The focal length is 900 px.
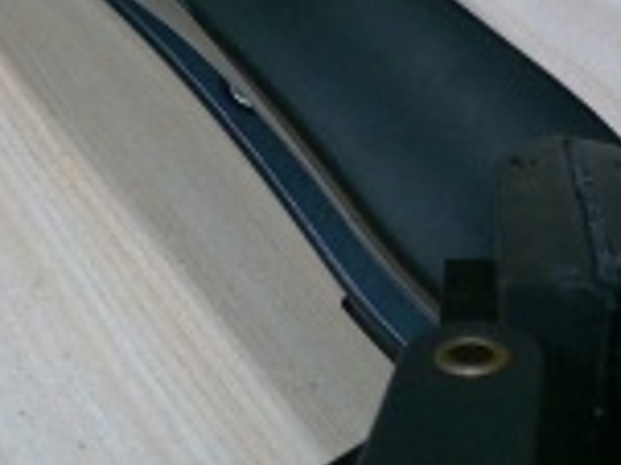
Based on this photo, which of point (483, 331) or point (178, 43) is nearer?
point (483, 331)

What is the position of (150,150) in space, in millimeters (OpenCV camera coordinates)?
(-35, -19, 213)

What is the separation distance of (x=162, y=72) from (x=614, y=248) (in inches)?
6.10

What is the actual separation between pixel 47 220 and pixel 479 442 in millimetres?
166

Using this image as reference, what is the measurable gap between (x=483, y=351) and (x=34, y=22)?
7.31 inches

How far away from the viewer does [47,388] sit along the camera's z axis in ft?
0.66

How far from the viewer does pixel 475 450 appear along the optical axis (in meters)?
0.06

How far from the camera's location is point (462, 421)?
0.218ft

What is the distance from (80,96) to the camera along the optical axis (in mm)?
222

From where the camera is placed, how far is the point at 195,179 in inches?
8.19

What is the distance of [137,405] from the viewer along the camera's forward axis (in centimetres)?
19.6

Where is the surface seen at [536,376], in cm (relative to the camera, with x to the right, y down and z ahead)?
(1.8, 1.1, 7.0)

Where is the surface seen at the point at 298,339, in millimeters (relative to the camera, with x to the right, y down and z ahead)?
(-2, 22, 192)

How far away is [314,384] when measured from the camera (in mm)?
188

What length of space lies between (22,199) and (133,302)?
3.8 centimetres

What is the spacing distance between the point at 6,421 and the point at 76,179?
0.05 m

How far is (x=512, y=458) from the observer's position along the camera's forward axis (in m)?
0.06

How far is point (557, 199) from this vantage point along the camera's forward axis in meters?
0.09

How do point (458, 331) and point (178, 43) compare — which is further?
point (178, 43)
